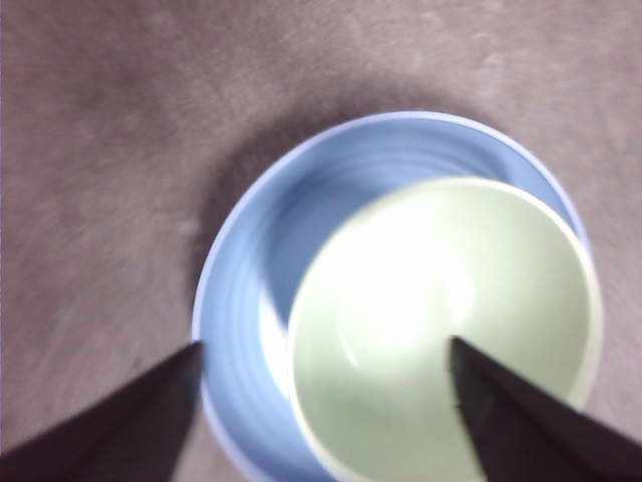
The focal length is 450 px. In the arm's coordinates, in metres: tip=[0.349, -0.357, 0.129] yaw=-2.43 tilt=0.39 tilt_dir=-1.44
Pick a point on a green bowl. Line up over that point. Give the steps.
Green bowl: pixel (468, 258)
Going straight down, the gripper lands at: (302, 314)
Offset right in the picture ~ 0.090 m
Offset up in the picture ~ 0.017 m
Picture right, in the arm's axes = (cos(yaw), sin(yaw)) = (cos(-2.43), sin(-2.43)) = (-0.757, -0.653)
Picture up, in the arm's axes = (-sin(yaw), cos(yaw)) = (0.653, -0.757)
Move = offset right * picture right + offset up * picture up = 0.090 * (-0.757, -0.653) + 0.017 * (0.653, -0.757) = (-0.057, -0.072) m
Target = tip + move = (0.349, -0.357) + (-0.057, -0.072) = (0.292, -0.429) m
Distance to move = sqrt((-0.057)**2 + (-0.072)**2) = 0.092 m
Lined up before moving (within 0.02 m)? 0.092 >= 0.02, so no
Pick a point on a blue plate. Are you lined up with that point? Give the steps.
Blue plate: pixel (368, 156)
Going straight down, the gripper lands at: (302, 314)
Offset right in the picture ~ 0.038 m
Offset up in the picture ~ 0.067 m
Picture right, in the arm's axes = (cos(yaw), sin(yaw)) = (cos(-2.43), sin(-2.43)) = (-0.757, -0.653)
Picture up, in the arm's axes = (-sin(yaw), cos(yaw)) = (0.653, -0.757)
Move = offset right * picture right + offset up * picture up = 0.038 * (-0.757, -0.653) + 0.067 * (0.653, -0.757) = (0.015, -0.076) m
Target = tip + move = (0.349, -0.357) + (0.015, -0.076) = (0.364, -0.433) m
Distance to move = sqrt(0.015**2 + (-0.076)**2) = 0.077 m
Lined up (within 0.02 m)? 0.077 >= 0.02, so no
